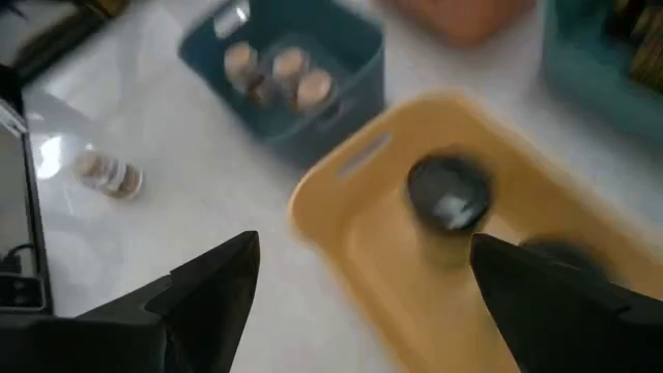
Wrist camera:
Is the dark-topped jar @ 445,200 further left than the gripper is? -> nope
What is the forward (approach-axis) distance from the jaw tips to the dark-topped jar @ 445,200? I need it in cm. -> 5.7
